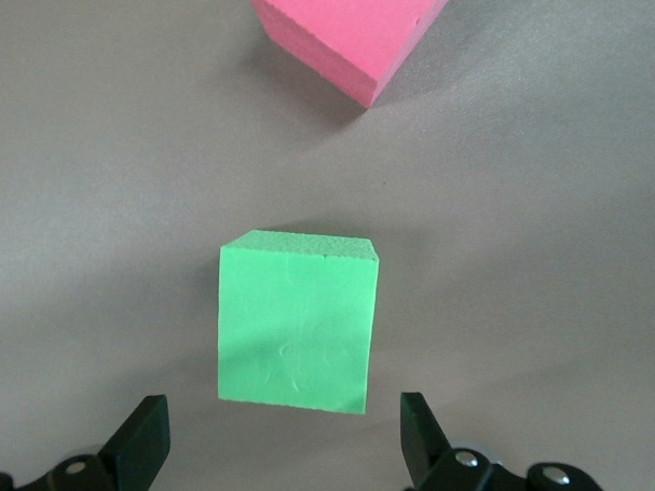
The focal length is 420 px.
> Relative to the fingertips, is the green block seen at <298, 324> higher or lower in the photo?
higher
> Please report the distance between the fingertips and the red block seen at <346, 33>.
13.6 cm
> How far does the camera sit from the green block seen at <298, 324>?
14.9 cm
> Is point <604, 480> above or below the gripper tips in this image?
below
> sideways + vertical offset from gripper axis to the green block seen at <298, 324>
0.6 cm to the right, 3.5 cm up
